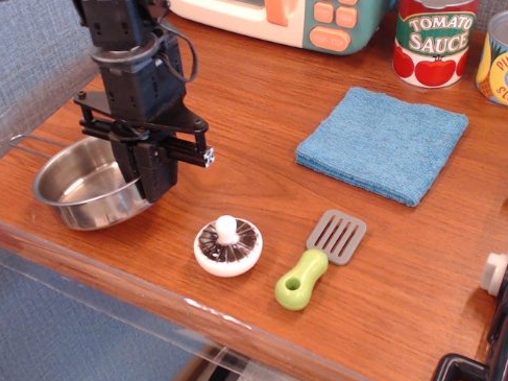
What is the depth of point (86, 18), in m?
0.368
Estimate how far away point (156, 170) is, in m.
0.407
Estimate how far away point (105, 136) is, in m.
0.427
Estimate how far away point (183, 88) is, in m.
0.416
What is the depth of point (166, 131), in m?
0.403
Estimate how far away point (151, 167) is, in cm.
40.6
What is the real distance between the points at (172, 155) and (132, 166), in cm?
3.5
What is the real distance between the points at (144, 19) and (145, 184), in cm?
12.0
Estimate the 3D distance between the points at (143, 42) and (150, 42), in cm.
0.5
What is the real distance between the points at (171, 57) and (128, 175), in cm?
8.5
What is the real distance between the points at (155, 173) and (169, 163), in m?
0.023
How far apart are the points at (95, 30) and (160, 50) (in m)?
0.041
